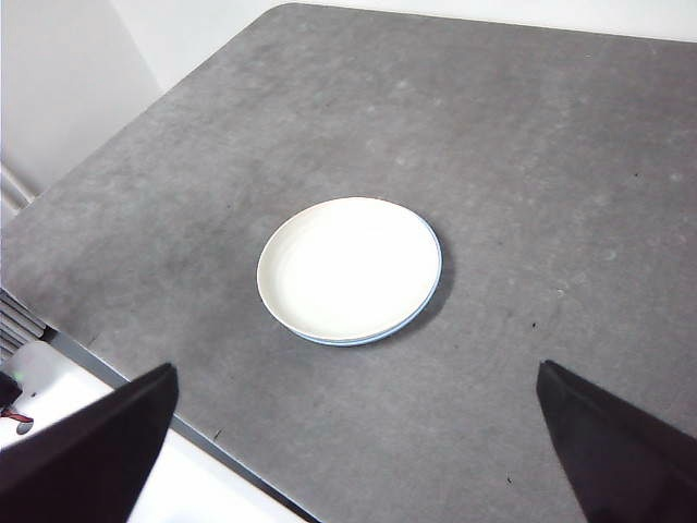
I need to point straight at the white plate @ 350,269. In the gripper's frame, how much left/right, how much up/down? left by 0.3 in, down by 5.6 in
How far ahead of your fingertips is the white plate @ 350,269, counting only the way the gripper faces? roughly 16.5 in
